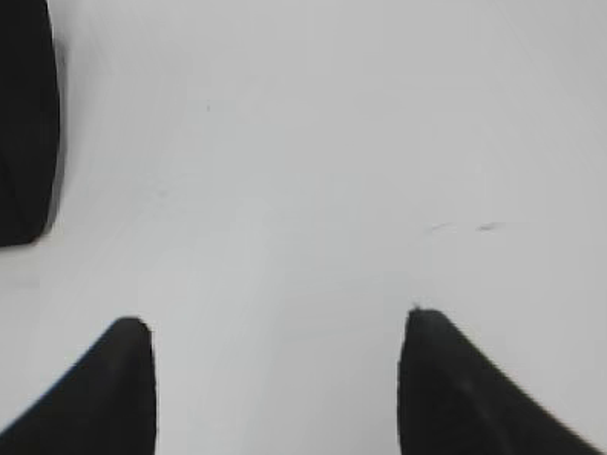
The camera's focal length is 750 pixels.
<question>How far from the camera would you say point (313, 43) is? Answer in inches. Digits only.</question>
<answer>17.9</answer>
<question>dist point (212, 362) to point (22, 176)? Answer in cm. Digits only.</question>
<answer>11.9</answer>
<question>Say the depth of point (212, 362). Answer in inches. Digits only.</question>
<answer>13.5</answer>
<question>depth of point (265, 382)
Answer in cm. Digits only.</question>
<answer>34.1</answer>
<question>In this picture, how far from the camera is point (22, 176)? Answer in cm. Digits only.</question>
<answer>33.4</answer>
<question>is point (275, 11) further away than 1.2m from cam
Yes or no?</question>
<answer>no</answer>
